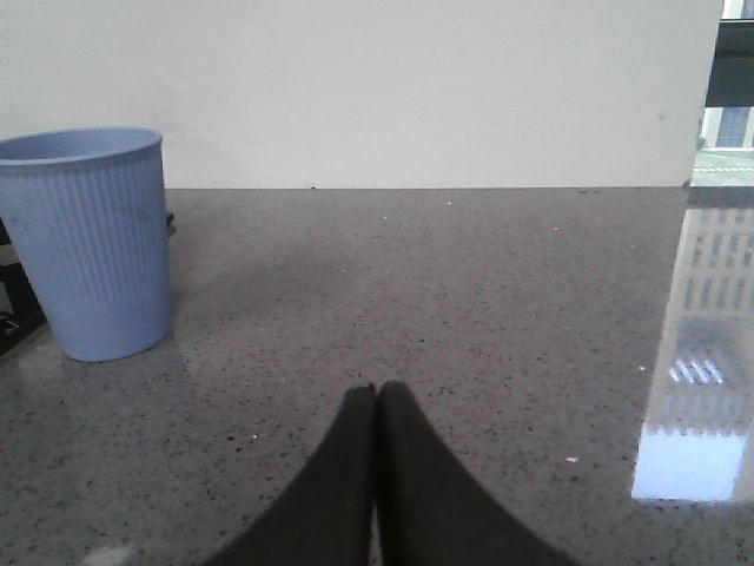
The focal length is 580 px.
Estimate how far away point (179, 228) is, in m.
0.483
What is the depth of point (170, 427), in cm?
24.9
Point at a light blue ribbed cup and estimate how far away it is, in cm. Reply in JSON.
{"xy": [83, 191], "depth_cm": 25.3}
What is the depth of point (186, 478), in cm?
22.1
